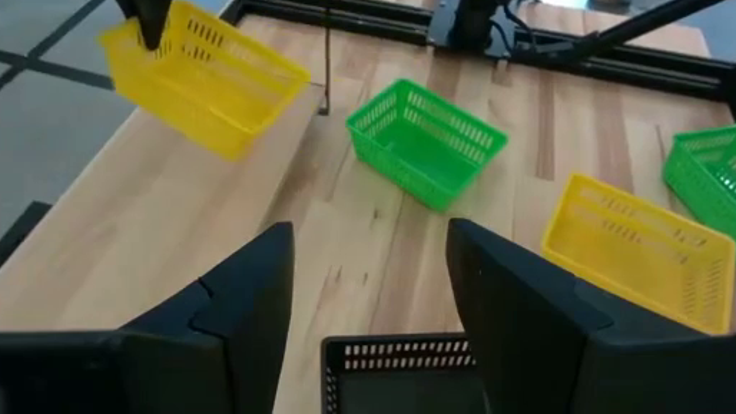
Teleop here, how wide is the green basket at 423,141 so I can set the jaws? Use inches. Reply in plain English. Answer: roughly 6.0 inches
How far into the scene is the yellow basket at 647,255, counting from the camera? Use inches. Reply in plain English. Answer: Close to 18.9 inches.
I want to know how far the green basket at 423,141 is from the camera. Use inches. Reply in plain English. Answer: 23.0 inches from the camera.
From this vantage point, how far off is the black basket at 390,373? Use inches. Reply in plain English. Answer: Its depth is about 15.9 inches.
